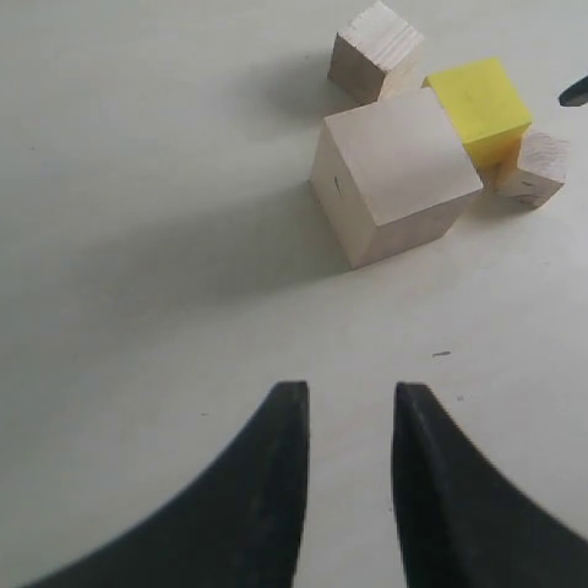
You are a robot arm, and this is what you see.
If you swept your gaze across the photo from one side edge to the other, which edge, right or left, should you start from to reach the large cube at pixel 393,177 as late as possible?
left
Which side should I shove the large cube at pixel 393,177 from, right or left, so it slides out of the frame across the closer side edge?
left
